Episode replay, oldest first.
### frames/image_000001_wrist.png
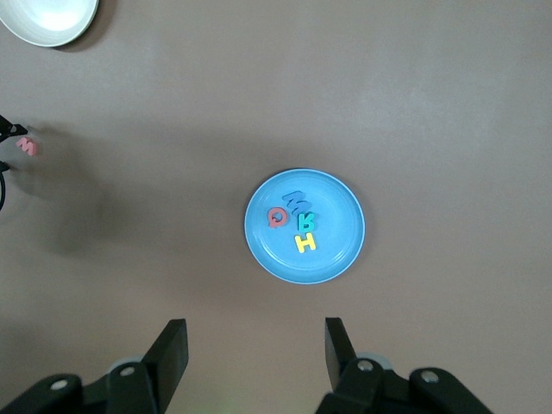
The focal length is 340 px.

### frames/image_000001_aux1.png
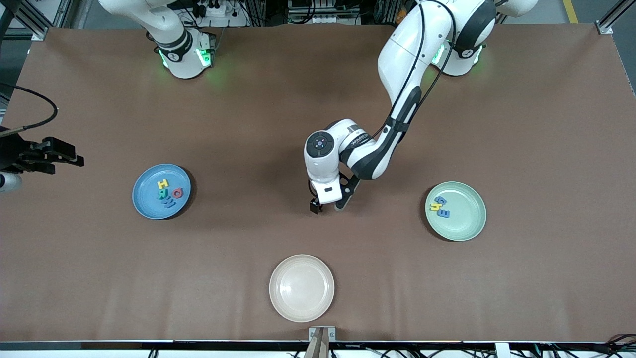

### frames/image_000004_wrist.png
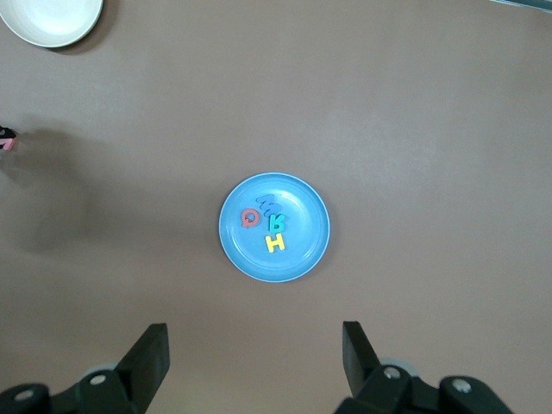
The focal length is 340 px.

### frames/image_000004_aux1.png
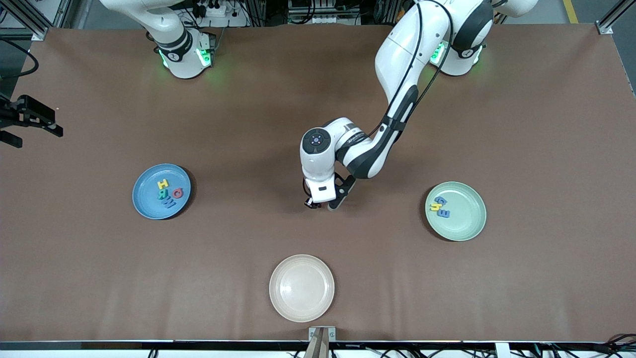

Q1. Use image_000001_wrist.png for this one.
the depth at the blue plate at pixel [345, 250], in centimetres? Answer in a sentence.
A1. The blue plate at pixel [345, 250] has a depth from the camera of 55.9 centimetres.

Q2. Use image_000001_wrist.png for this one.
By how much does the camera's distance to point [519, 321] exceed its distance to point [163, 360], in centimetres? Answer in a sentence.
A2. Behind point [163, 360], at a greater camera distance, sits point [519, 321], by 43.0 centimetres.

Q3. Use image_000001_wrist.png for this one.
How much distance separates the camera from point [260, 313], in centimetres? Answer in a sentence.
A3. From where the picture was taken, point [260, 313] is about 62.3 centimetres away.

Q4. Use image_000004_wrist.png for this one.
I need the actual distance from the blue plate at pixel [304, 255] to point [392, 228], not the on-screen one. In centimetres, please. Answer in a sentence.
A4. The estimated distance from point [392, 228] to the blue plate at pixel [304, 255] is 16.7 centimetres.

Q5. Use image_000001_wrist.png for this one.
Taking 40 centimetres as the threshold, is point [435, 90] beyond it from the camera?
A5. yes

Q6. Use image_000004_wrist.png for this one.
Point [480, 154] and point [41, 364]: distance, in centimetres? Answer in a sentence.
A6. A string stretched from point [480, 154] to point [41, 364] would measure 94.0 centimetres.

